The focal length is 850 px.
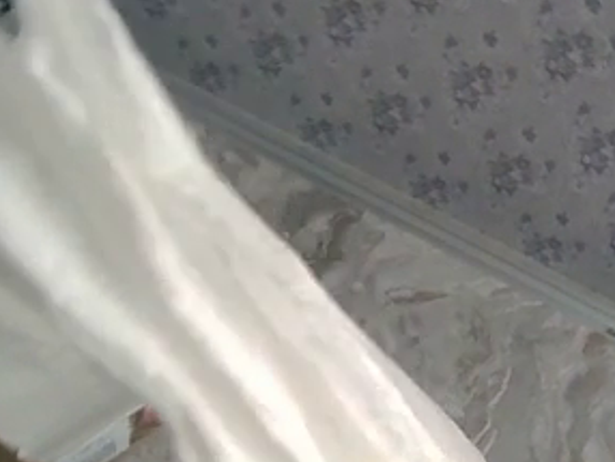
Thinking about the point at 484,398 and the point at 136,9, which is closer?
the point at 484,398

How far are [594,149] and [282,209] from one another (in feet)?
0.831

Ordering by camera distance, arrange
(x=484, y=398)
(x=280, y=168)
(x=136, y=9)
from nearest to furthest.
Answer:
(x=484, y=398)
(x=280, y=168)
(x=136, y=9)

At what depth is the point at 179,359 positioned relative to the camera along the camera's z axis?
0.055 metres

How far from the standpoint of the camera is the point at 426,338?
629 millimetres

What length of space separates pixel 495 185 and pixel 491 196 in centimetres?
1.3

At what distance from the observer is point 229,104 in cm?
81.3

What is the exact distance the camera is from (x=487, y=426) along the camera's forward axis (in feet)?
1.934

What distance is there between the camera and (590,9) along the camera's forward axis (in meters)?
0.577

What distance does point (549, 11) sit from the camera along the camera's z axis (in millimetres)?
595

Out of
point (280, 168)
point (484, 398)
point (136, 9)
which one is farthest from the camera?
point (136, 9)

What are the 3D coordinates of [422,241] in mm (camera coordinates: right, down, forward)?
(95, 9, 688)

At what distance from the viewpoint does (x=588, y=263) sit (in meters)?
0.727

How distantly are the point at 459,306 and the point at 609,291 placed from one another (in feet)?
0.581

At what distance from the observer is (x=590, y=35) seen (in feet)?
1.932

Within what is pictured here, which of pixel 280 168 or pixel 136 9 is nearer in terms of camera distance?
pixel 280 168

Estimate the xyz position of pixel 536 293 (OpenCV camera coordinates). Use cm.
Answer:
(19.9, 5.4, 71.2)

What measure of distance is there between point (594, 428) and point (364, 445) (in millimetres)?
593

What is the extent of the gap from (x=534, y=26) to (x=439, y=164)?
169 millimetres

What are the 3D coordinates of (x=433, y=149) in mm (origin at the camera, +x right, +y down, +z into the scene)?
(111, -71, 734)

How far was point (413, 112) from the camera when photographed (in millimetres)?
718

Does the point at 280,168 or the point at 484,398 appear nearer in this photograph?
the point at 484,398

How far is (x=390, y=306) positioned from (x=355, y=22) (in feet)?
0.757
